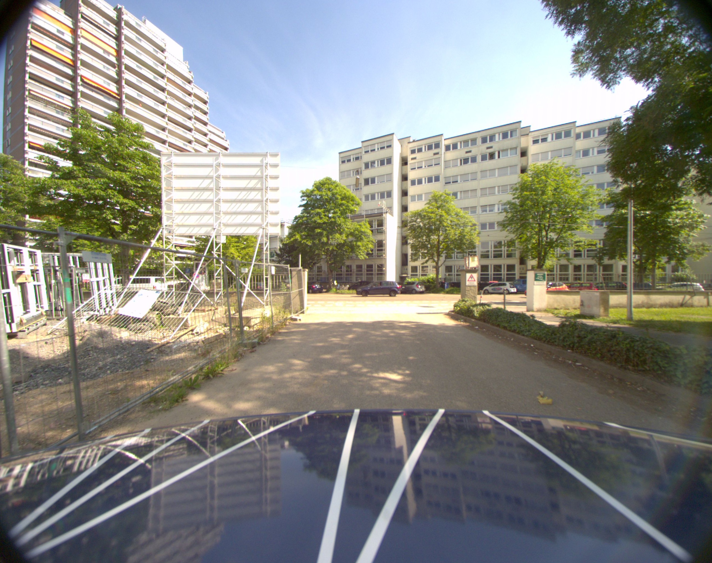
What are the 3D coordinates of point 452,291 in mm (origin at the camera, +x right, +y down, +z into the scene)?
(11293, 825, 29620)

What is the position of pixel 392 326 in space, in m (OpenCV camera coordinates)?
(1.23, 1.47, 8.82)

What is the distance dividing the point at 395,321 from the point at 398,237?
35.1 m

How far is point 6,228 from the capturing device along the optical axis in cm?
1552

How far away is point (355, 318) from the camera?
1058cm

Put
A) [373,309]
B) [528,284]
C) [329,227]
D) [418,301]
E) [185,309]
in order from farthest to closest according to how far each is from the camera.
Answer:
[329,227] > [418,301] > [373,309] > [528,284] > [185,309]

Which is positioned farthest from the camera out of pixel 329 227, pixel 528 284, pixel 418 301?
pixel 329 227

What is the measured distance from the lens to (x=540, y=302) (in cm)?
1086

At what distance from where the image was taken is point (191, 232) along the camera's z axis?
10516 mm

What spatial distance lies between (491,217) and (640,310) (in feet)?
105

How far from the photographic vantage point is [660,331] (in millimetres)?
6903

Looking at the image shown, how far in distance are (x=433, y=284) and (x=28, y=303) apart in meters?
35.2

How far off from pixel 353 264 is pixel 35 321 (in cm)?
3440

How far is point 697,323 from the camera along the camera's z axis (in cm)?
792

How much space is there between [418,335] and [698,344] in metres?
6.22

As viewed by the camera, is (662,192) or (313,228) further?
(313,228)

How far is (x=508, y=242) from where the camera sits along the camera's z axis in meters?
35.2

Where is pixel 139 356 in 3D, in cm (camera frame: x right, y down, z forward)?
(-484, 160, 555)

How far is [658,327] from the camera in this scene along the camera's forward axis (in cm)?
732

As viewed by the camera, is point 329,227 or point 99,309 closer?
point 99,309

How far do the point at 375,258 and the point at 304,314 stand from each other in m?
29.2

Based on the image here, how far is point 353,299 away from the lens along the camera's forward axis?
2137 centimetres

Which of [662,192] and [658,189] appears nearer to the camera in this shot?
[658,189]
